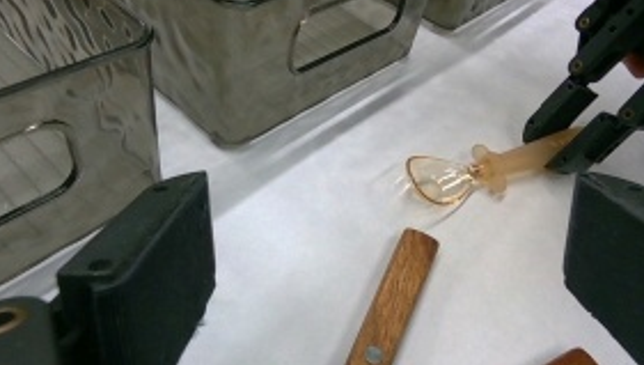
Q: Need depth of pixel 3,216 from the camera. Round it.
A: 16 cm
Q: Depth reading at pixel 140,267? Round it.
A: 7 cm
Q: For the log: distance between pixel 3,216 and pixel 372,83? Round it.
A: 19 cm
